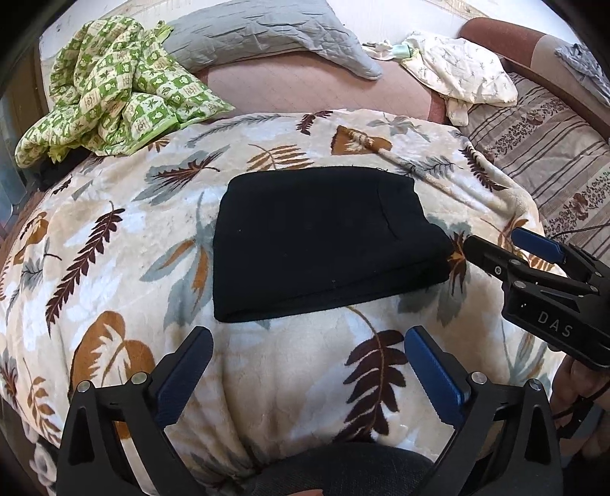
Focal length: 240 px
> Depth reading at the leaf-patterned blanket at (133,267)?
19.6 centimeters
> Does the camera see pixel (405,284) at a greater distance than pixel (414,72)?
No
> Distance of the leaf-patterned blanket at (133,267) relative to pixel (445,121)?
79.9 centimeters
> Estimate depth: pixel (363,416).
14.1 centimeters
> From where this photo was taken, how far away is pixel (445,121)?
52.9 centimeters
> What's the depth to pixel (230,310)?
16.2 centimeters
